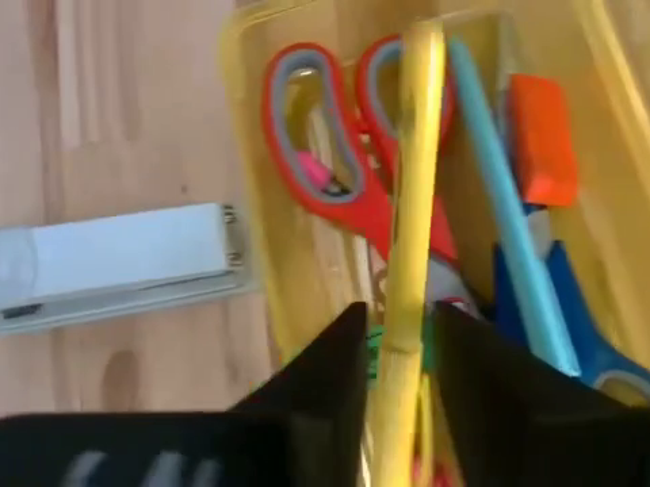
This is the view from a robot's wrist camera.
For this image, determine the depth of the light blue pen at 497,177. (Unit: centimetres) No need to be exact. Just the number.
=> 13
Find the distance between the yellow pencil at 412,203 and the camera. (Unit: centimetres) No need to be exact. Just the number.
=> 10
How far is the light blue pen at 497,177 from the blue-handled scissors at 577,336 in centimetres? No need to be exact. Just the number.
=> 6
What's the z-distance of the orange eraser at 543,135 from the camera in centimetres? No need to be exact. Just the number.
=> 14
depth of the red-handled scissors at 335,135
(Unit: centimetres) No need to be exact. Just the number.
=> 16
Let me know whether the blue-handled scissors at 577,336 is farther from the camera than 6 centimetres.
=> yes
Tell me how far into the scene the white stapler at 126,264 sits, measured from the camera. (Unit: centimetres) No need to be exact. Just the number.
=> 15
